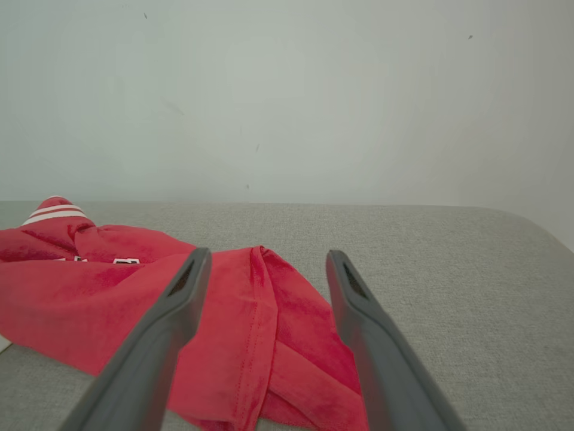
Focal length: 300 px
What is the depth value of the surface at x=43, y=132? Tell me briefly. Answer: The distance from the camera to the surface at x=43, y=132 is 635 mm.
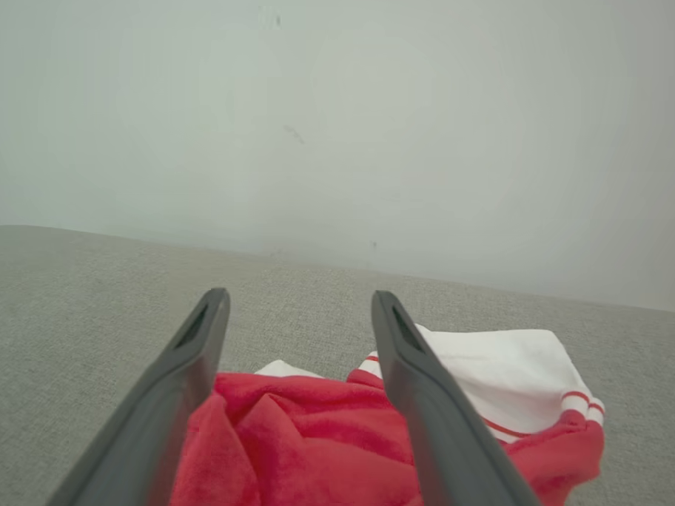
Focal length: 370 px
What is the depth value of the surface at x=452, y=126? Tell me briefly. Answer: The distance from the camera to the surface at x=452, y=126 is 526 mm.
